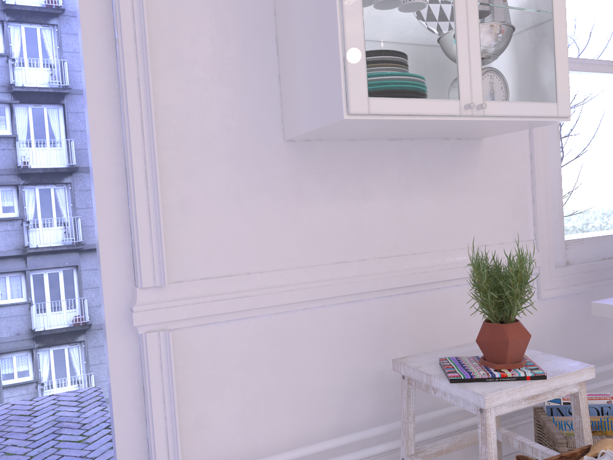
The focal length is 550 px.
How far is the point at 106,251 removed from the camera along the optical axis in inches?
60.8

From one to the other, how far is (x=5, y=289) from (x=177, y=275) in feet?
11.2

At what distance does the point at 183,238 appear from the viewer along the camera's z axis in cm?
159

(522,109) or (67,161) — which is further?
(67,161)

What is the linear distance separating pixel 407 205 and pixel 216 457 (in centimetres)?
104

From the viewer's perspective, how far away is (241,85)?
166cm

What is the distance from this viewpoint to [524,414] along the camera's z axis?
2.17 meters

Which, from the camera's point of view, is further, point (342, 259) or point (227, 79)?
point (342, 259)

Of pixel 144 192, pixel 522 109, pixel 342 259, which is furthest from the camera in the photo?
pixel 342 259

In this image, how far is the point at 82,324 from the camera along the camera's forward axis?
15.0 feet

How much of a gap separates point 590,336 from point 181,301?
1777 millimetres

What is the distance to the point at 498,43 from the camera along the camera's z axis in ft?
5.18

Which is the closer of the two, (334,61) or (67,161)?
(334,61)

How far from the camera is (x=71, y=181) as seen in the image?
14.9 feet

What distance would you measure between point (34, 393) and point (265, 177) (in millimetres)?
3741

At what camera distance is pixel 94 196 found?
60.3 inches

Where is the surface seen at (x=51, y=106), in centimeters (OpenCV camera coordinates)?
(-208, -101, 446)

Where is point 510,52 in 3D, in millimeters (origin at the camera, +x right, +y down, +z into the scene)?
(596, -519, 1599)

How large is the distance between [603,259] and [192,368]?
1872mm

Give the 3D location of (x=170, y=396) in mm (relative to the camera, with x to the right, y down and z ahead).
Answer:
(-386, 474, 1545)

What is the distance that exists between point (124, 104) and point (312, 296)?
80 cm

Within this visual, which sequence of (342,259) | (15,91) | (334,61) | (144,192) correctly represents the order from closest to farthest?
(334,61) < (144,192) < (342,259) < (15,91)

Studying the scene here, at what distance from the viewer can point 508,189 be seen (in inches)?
84.0
